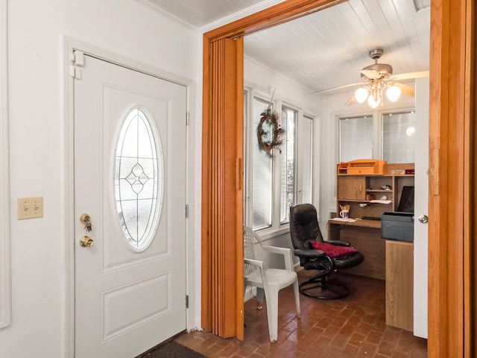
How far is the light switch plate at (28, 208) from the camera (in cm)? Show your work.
Opposite edges: (17, 208), (43, 208)
Actual size ≈ 14.0 cm
Apparent size = 43 − 17 = 26 px
Focal length ≈ 310 px
Depth = focal length × actual size / apparent size = 310 × 14.0 / 26 = 166.9 cm
